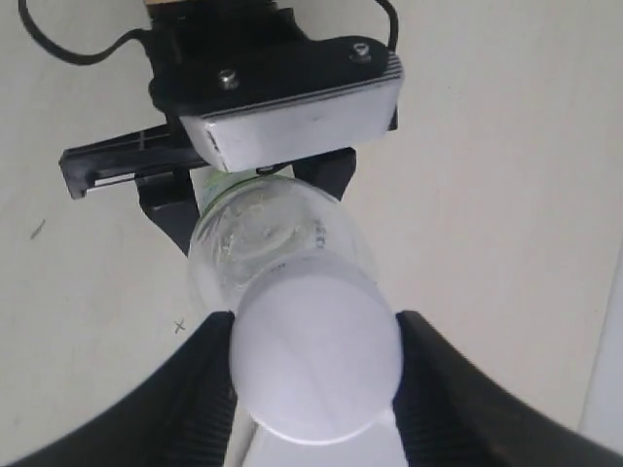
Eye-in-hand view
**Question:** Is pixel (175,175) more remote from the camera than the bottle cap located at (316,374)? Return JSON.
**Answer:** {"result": true}

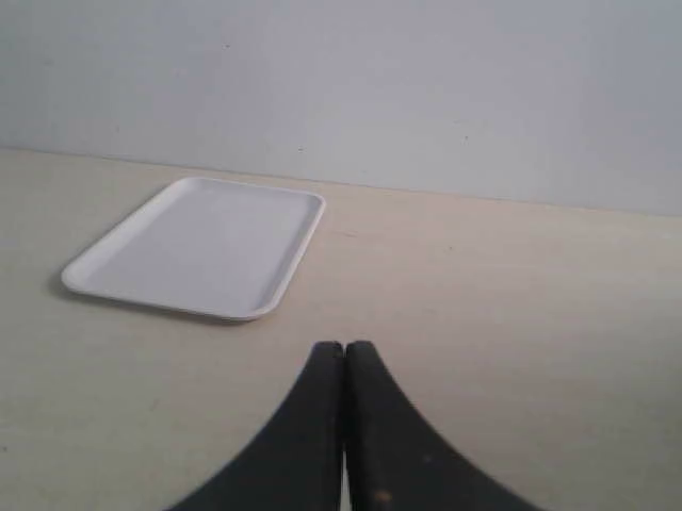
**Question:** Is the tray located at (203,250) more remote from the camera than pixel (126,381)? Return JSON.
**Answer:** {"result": true}

